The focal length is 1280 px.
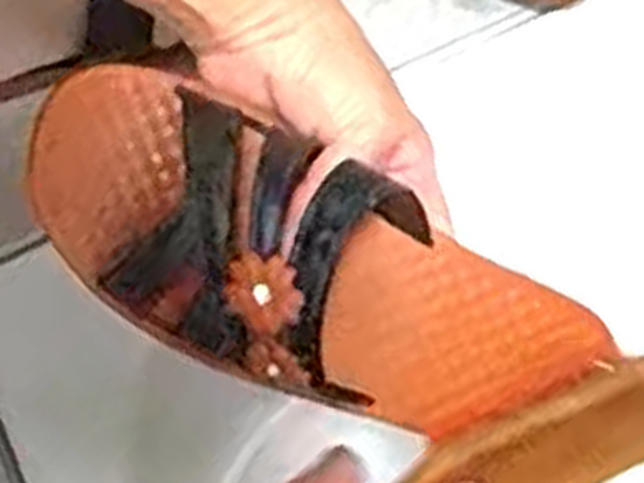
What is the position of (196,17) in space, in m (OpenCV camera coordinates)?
(-0.044, -0.079, 0.446)

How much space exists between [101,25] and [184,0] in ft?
0.489

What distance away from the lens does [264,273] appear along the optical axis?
41.7cm

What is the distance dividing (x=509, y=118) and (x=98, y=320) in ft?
0.784

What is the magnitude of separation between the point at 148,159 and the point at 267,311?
0.078m

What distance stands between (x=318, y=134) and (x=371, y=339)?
0.078 m

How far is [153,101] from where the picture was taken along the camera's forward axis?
457 millimetres

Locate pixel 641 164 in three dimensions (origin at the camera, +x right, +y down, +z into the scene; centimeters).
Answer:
(16.9, -4.1, 68.3)

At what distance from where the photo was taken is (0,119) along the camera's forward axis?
629 mm

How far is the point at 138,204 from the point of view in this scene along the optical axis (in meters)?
0.455

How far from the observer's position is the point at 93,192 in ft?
1.476

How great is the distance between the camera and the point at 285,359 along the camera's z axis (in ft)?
1.412

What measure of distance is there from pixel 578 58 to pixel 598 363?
25.9 cm

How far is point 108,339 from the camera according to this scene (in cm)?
63.2

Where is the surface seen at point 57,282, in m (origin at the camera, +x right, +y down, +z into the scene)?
(-0.132, 0.020, 0.635)

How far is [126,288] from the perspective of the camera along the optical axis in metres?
0.449

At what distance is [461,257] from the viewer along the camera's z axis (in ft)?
1.549
